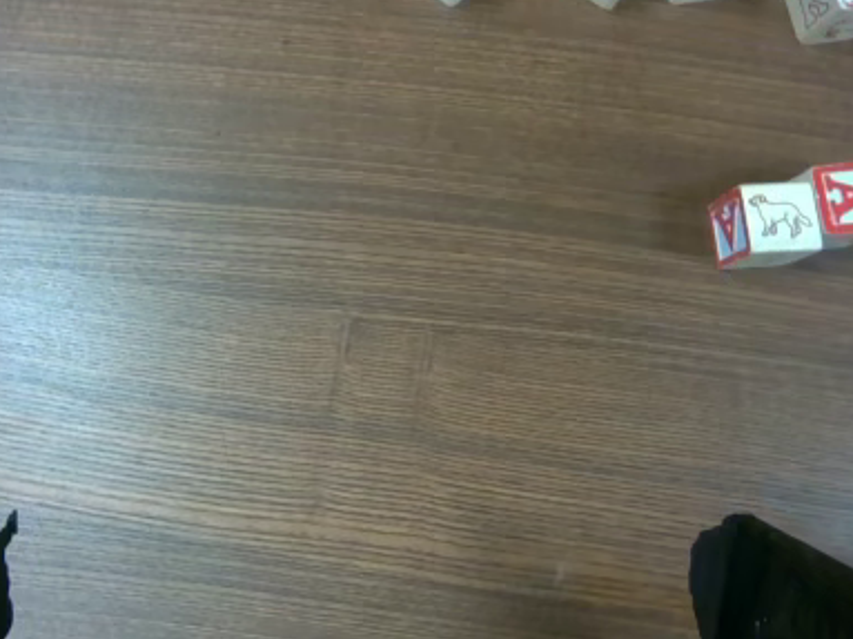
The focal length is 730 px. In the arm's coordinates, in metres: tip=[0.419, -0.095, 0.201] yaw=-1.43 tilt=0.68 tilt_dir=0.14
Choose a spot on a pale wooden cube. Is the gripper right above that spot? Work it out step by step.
Pale wooden cube: at (767, 232)
Going straight down, the gripper lands at: (360, 490)
Gap right in the picture ≈ 0.162 m
Gap up in the picture ≈ 0.102 m
Picture right, in the arm's axes = (cos(yaw), sin(yaw)) = (cos(-1.43), sin(-1.43)) = (0.140, -0.990)
Picture up, in the arm's axes = (-sin(yaw), cos(yaw)) = (0.990, 0.140)
Move = gap right × picture right + gap up × picture up = 0.162 × (0.140, -0.990) + 0.102 × (0.990, 0.140) = (0.124, -0.146) m
Target = tip + move = (0.419, -0.095) + (0.124, -0.146) = (0.543, -0.241) m
Length of the move = √(0.124² + (-0.146)²) = 0.192 m
Lined up (within 0.02 m)? 0.192 ≥ 0.02, so no
